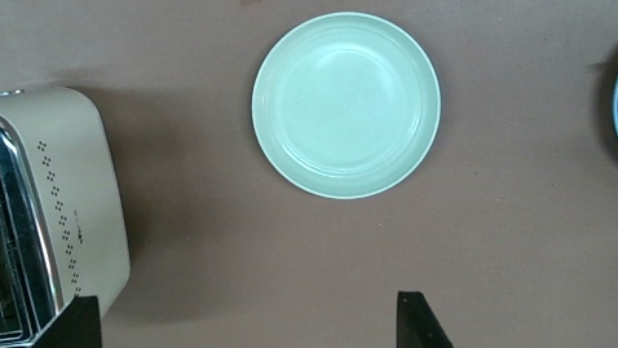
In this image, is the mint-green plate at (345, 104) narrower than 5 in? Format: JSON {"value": false}
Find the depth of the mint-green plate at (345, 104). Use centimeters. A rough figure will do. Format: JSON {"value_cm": 55}
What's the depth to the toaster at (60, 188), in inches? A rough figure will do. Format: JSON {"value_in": 17}
